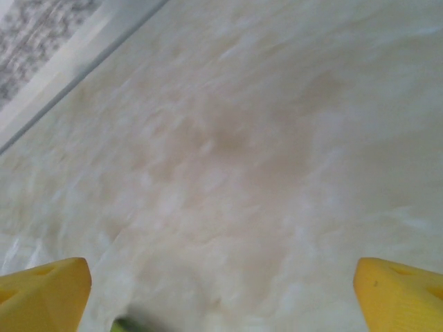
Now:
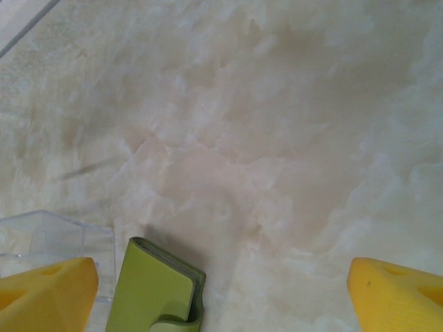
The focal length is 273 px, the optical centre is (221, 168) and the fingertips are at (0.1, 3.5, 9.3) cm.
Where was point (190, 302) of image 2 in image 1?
out of view
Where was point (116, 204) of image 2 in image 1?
[98, 292]
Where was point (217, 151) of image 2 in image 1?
[180, 235]
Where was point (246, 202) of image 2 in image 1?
[206, 278]
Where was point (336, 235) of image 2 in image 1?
[278, 299]
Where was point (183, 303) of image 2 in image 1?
out of view
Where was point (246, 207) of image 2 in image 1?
[206, 283]
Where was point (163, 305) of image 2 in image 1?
out of view
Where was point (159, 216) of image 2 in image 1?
[137, 298]
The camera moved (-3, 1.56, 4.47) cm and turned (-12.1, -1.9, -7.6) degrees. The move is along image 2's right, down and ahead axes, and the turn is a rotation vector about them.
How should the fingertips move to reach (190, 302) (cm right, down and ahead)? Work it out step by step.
Same point in image 1: out of view, so can't triangulate
Depth by eye ≈ 18.4 cm
Right of the camera = (x - centre x) * depth / focal length = (190 - 221) * 18.4 / 273 = -2.1 cm
Down from the camera = (y - centre y) * depth / focal length = (302 - 168) * 18.4 / 273 = 9.0 cm
Offset = (right, down, depth) - fingertips = (-2.1, 9.0, 18.4) - (0.1, 3.5, 9.3) = (-2.2, 5.5, 9.1) cm
Would closing now pinch that exact spot? no
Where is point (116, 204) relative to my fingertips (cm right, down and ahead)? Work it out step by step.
Same point in image 1: (98, 292)
Lens distortion: small
Corrected for the turn = (98, 292) rotated by (12.1, 1.9, 7.6) degrees = (105, 212)
Disparity in x = 105 - 116 = -11 px
Pixels from centre = 105 - 221 = -116 px
Depth = (focal length * move right - pixels from centre * move ahead) / disparity = (273 * (-3) - (-116) * 4.47) / (-11) = (-819 - (-518.52)) / (-11) = -300.48 / (-11) = 27.3 cm
Right of the camera = (x - centre x) * depth / focal length = (116 - 221) * 27.3 / 273 = -10.5 cm
Down from the camera = (y - centre y) * depth / focal length = (204 - 168) * 27.3 / 273 = 3.6 cm
Offset = (right, down, depth) - fingertips = (-10.5, 3.6, 27.3) - (0.1, 3.5, 9.3) = (-10.6, 0.1, 18.0) cm
Would closing now pinch that exact spot? no
